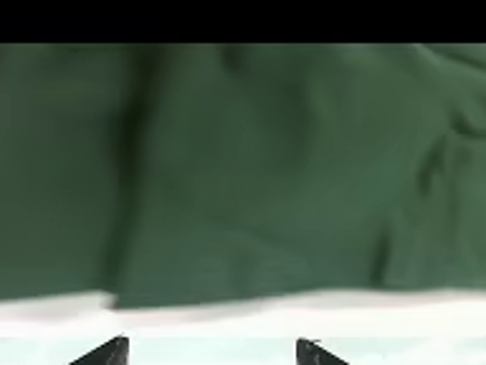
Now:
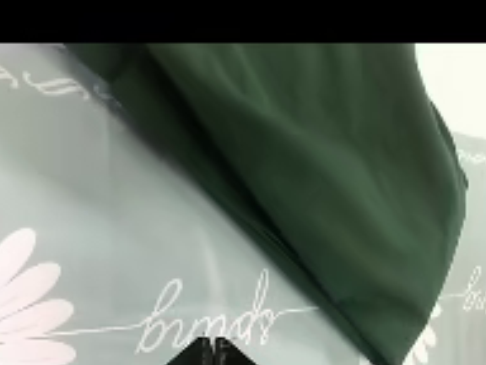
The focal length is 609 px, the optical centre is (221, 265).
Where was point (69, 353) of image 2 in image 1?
out of view
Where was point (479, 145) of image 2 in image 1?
out of view
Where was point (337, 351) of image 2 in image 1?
out of view
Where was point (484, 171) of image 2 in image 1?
out of view
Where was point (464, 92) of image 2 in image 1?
out of view
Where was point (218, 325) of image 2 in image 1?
out of view
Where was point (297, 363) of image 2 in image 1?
out of view
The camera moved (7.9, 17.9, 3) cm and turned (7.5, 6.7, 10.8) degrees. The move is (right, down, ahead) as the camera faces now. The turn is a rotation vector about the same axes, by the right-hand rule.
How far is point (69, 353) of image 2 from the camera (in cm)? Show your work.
In image 1: out of view, so can't triangulate
Estimated depth: about 28.2 cm
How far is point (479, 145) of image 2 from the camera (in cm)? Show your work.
In image 1: out of view, so can't triangulate
Estimated depth: about 52.6 cm
